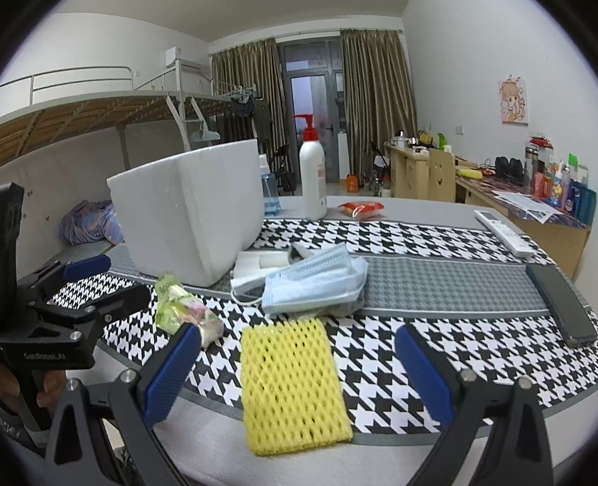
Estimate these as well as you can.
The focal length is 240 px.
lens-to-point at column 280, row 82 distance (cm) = 325.3
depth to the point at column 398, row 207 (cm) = 48.7
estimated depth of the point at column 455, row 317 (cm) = 19.3
